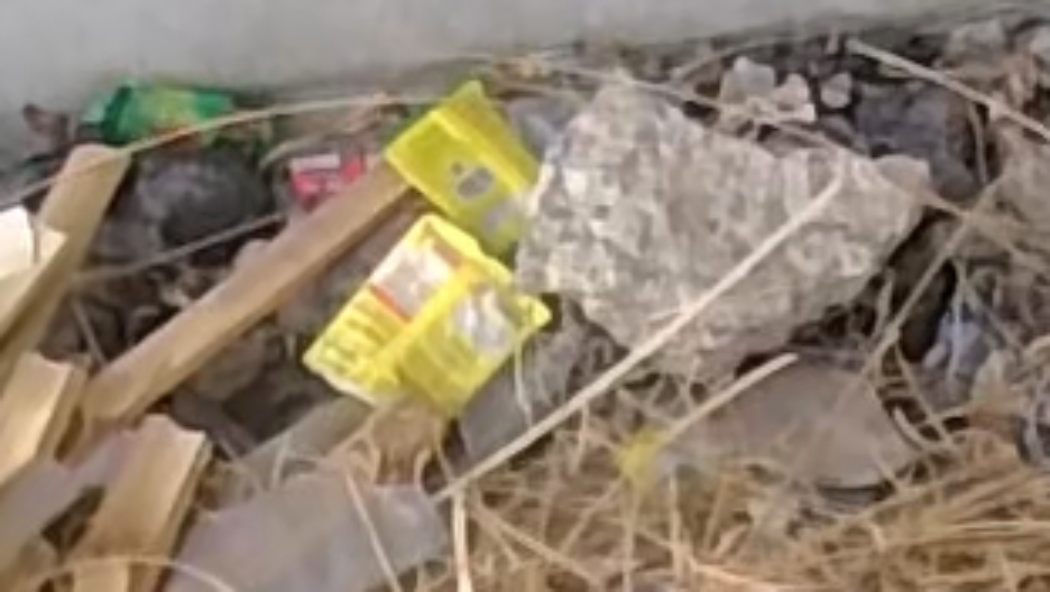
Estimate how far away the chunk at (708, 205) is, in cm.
114.5
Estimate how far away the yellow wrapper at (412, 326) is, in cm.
114.4
